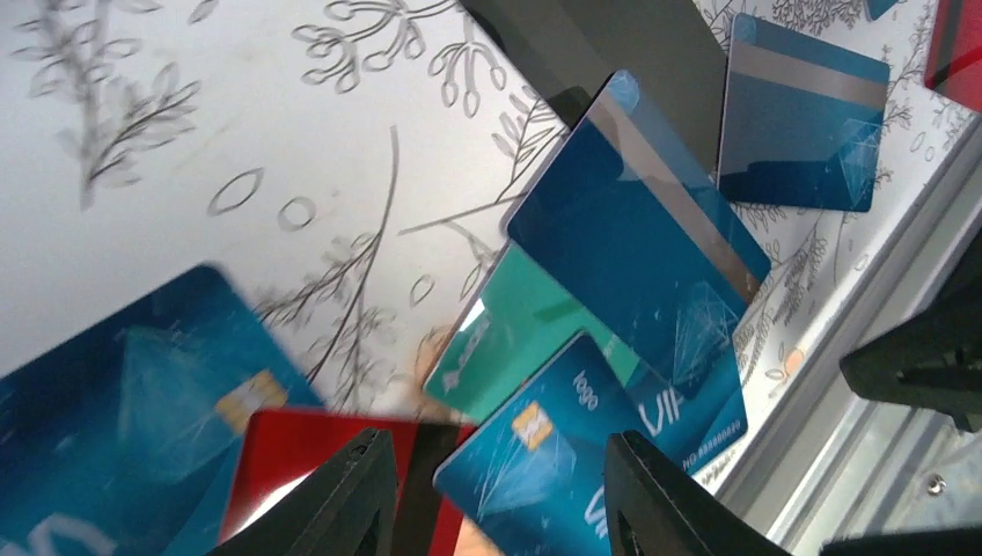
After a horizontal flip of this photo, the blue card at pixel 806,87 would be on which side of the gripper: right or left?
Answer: Left.
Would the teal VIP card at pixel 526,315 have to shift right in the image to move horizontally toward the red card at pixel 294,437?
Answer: No.
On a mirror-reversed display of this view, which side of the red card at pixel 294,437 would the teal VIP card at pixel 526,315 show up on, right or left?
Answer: Left.
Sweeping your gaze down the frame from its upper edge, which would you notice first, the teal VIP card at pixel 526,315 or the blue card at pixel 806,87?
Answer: The blue card.
